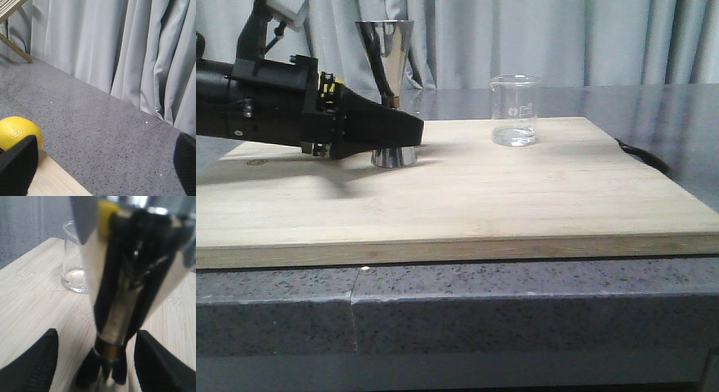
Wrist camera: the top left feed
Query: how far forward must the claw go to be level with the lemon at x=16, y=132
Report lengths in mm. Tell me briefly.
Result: Estimated 160 millimetres.
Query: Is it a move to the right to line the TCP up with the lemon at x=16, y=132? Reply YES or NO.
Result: NO
